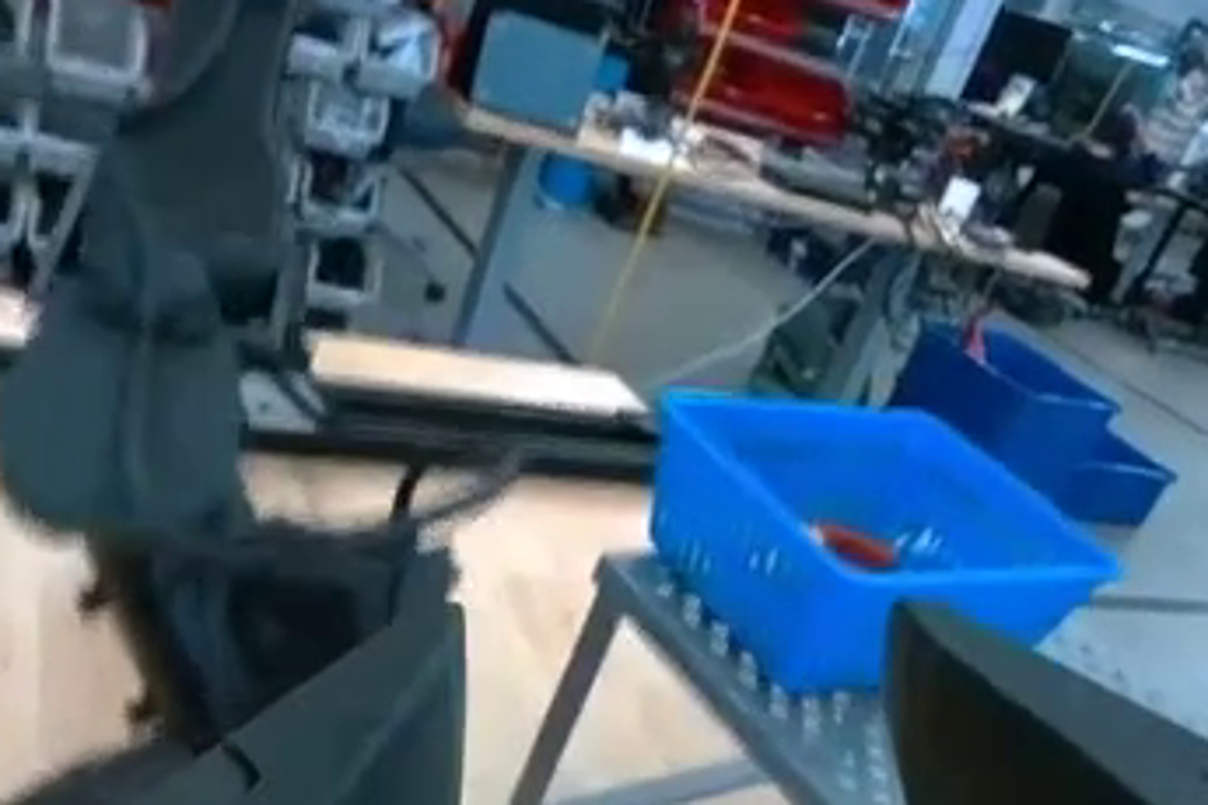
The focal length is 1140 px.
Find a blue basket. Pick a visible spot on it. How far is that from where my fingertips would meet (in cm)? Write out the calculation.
Where the fingertips would meet: pixel (672, 645), depth ≈ 10.9 cm
Blue basket: pixel (950, 519), depth ≈ 48.1 cm
Forward = object depth − fingertip depth = 48.1 − 10.9 = 37.2 cm
Right of the fingertips ≈ 15.4 cm
Down from the fingertips ≈ 1.0 cm
Straight-line distance = √(forward² + right² + down²) = √(37.2² + 15.4² + 1.0²) = 40.3 cm
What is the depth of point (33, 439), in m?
0.283
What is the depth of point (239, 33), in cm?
38.0
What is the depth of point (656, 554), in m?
0.426
